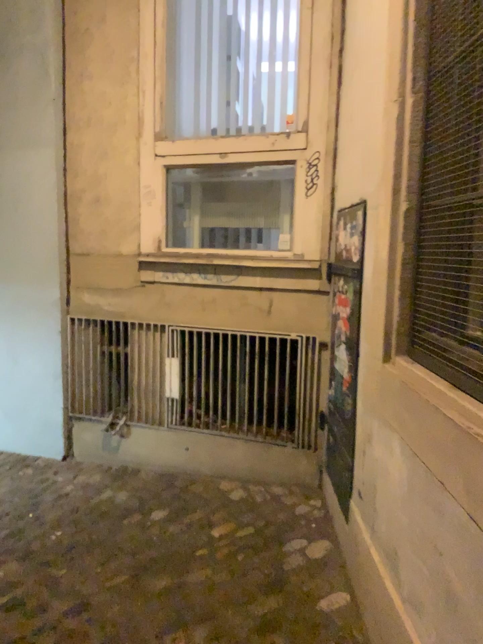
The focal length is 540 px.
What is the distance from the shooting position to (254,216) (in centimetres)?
288

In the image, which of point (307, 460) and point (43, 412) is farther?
point (43, 412)

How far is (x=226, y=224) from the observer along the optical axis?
2.92 metres

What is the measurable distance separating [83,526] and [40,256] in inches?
63.3

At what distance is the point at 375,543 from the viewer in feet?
5.73

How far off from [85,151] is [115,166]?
8.4 inches

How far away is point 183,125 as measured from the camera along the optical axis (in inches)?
122

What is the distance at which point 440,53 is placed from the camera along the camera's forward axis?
1.44 m

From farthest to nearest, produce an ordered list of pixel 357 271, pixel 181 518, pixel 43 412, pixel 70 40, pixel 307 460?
pixel 43 412 > pixel 70 40 > pixel 307 460 > pixel 181 518 > pixel 357 271

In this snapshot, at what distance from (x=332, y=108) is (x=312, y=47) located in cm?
29

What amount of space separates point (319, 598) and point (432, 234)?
1.33 m

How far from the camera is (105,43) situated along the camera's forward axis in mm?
2941

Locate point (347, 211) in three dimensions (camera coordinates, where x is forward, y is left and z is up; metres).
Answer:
(2.39, -0.48, 0.46)

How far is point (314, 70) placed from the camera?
2.53 metres

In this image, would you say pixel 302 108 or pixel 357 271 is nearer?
pixel 357 271

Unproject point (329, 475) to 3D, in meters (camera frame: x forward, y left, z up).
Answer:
(2.58, -0.43, -0.77)

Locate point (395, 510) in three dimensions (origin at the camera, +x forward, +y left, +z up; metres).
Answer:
(1.51, -0.43, -0.55)

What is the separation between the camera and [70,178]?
121 inches

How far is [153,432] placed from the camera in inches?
122

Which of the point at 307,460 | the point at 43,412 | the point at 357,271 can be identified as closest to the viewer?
the point at 357,271

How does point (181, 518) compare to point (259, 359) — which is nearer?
point (181, 518)

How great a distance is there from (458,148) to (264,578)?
1.65 m

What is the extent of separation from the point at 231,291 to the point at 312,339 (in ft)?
1.61
